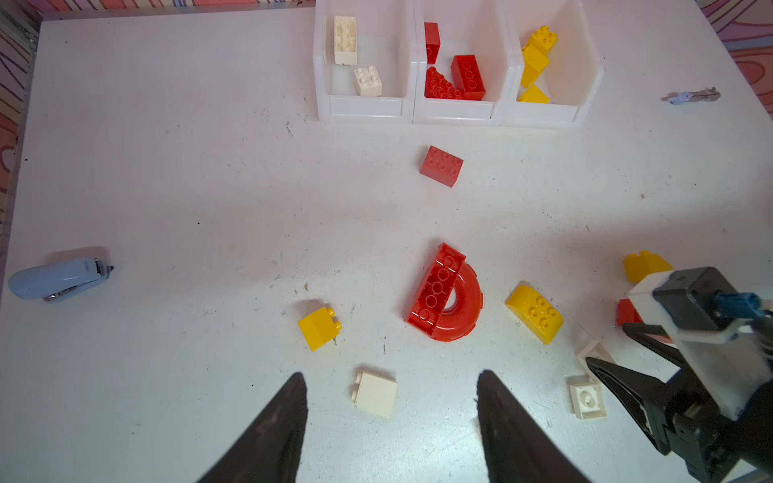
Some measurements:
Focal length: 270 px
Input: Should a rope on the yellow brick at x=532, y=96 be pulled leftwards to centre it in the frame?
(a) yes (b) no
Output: (a)
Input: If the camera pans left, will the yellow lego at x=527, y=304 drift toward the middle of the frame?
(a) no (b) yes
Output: (a)
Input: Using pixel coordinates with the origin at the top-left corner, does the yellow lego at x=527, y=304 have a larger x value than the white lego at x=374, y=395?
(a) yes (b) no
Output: (a)
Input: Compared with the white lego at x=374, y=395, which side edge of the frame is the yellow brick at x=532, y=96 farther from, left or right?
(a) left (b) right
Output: (a)
